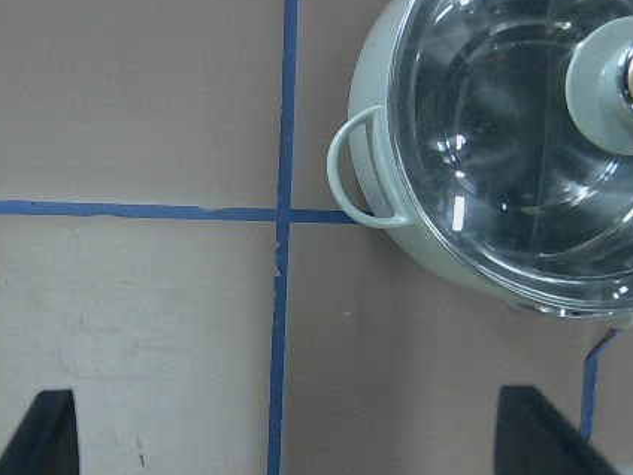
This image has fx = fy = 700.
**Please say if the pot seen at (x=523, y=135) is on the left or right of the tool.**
right

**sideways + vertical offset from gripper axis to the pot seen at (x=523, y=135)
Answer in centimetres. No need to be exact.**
16 to the right / 4 up

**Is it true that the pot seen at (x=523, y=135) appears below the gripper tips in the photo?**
no

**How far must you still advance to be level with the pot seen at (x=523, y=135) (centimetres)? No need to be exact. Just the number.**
30

